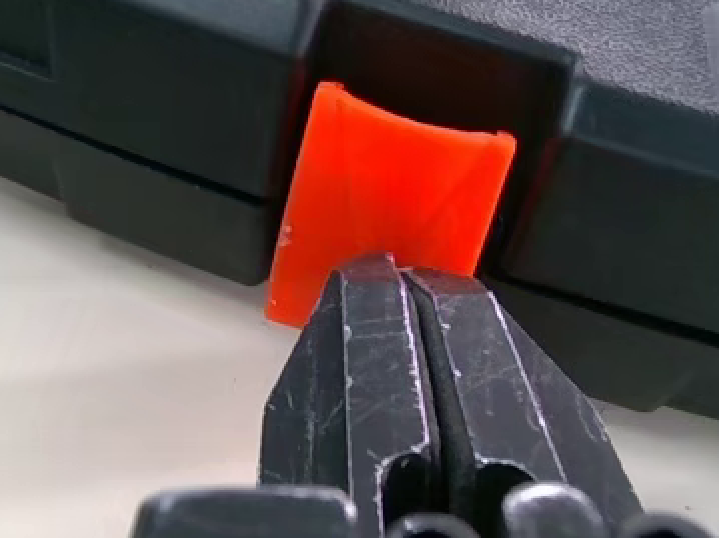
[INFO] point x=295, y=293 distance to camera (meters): 0.12
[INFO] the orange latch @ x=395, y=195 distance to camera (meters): 0.11
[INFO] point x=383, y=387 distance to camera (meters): 0.07
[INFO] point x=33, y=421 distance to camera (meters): 0.13
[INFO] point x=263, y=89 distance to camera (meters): 0.11
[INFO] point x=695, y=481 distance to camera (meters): 0.14
